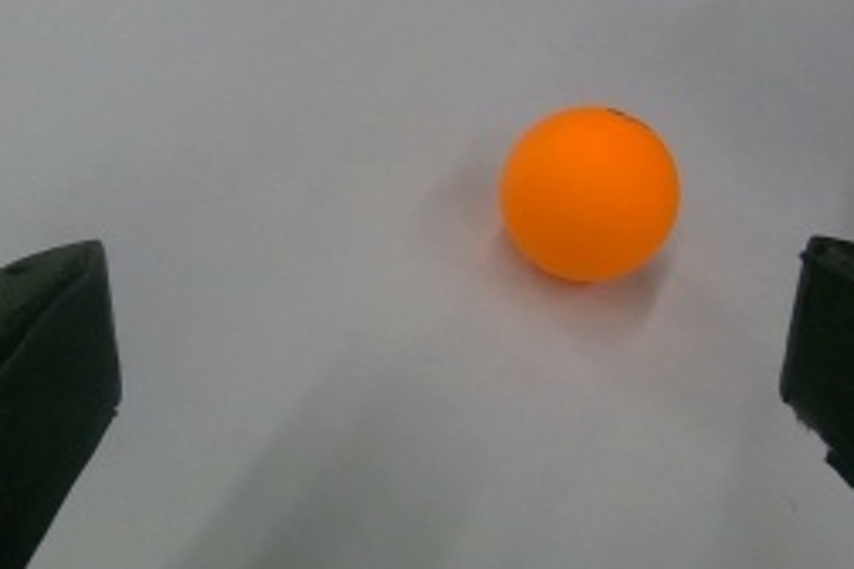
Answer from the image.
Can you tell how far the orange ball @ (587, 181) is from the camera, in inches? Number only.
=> 6
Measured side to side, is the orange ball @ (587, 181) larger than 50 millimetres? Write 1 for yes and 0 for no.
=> 0
